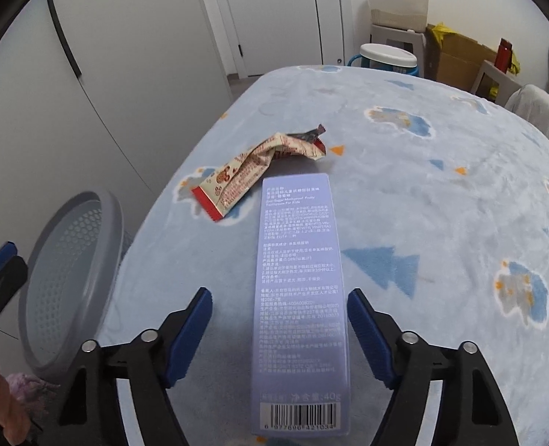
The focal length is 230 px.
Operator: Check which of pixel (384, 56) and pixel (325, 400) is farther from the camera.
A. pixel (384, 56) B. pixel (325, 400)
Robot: A
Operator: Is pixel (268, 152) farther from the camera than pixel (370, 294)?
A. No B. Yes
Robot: B
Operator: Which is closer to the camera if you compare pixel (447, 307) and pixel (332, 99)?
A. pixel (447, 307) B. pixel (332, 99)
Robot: A
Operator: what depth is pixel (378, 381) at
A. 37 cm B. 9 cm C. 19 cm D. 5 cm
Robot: B
